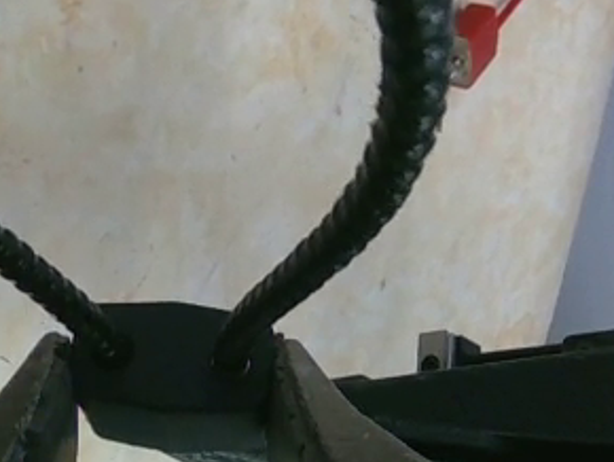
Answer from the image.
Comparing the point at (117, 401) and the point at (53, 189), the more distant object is the point at (53, 189).
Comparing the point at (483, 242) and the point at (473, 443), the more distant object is the point at (483, 242).
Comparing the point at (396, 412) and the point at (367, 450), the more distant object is the point at (396, 412).
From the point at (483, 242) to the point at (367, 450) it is 48.5 cm.
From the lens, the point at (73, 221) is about 28.5 cm away.
